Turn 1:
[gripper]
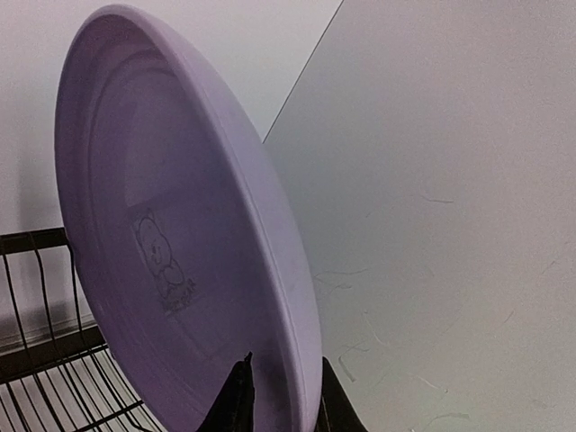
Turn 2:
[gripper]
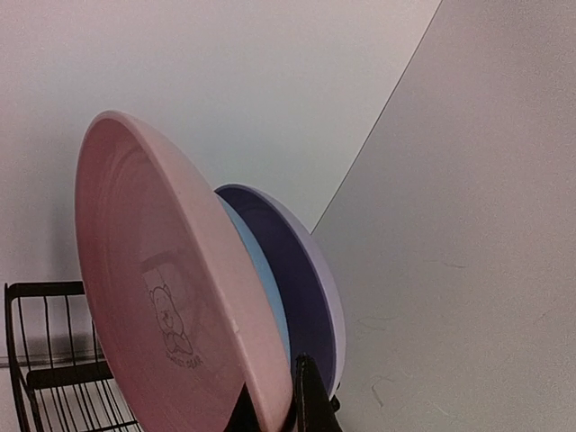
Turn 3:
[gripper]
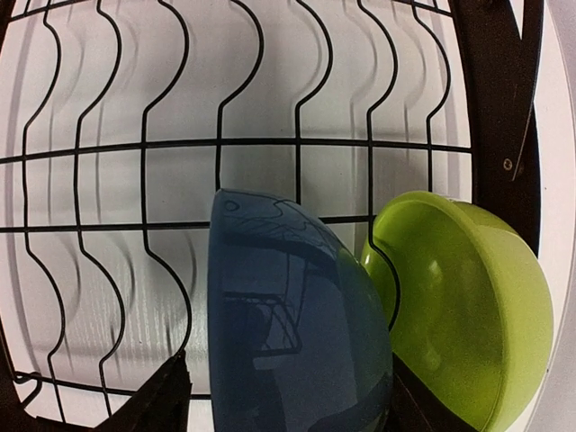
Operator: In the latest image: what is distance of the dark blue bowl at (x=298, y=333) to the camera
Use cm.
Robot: The dark blue bowl at (x=298, y=333) sits about 6 cm away.
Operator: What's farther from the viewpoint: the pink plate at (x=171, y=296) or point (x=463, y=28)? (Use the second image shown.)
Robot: I think point (x=463, y=28).
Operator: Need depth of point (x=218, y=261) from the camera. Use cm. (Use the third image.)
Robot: Roughly 6 cm from the viewpoint.
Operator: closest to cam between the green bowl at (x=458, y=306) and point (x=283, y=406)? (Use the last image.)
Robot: That would be point (x=283, y=406).
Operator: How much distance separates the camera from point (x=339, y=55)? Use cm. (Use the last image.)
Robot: 16 cm.
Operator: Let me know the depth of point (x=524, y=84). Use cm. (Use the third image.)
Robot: I'd say 10 cm.
